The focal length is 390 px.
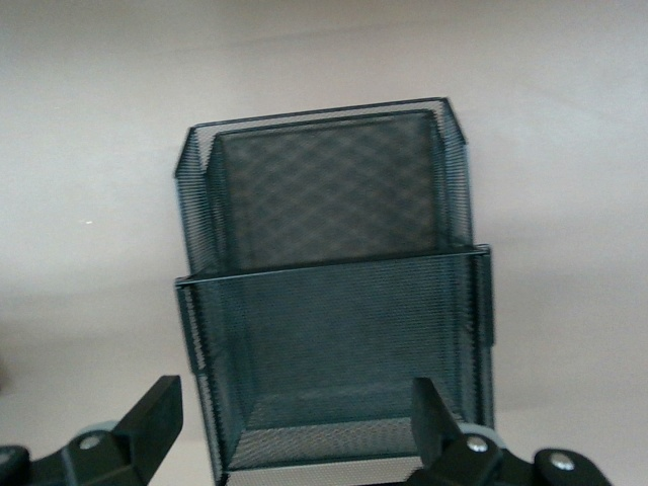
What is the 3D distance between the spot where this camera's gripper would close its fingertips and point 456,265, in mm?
248

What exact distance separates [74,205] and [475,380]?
1.559 ft

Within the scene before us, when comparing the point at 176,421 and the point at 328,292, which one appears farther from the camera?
the point at 328,292

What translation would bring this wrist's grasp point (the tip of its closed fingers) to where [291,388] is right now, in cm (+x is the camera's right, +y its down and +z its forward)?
(-3.2, 11.4, 30.8)

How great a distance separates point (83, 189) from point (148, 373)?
23.7 cm

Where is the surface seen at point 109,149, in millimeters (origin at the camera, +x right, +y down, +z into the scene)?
(-250, -110, 449)

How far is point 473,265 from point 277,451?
0.258m

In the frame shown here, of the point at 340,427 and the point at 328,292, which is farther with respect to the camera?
the point at 328,292

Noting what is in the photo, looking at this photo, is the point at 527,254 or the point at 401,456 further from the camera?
the point at 527,254

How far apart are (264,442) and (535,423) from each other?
333mm

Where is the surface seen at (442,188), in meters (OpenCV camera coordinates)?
(0.121, -0.058, 0.406)

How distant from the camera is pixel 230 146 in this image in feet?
1.444

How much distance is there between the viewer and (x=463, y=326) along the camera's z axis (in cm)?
36.6

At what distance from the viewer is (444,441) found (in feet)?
0.370

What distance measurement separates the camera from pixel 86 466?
0.096m

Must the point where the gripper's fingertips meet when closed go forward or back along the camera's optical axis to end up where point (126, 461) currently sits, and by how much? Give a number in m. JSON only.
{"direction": "back", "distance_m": 0.058}

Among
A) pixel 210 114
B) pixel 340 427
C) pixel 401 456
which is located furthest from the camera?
pixel 210 114

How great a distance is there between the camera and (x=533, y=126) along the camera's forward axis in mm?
430

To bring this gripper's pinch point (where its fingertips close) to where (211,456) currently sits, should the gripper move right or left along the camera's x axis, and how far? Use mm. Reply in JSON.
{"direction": "left", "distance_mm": 93}

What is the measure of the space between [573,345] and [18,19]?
2.416ft

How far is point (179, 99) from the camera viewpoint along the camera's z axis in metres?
0.438

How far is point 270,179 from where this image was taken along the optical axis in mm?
445

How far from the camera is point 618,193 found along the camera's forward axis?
0.437m

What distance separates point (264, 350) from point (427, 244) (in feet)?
0.750

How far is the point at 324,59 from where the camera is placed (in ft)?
1.400

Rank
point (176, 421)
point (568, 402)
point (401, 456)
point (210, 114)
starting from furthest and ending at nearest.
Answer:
point (568, 402) → point (210, 114) → point (401, 456) → point (176, 421)

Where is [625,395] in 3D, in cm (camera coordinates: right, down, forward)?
(36.2, 18.3, 47.1)
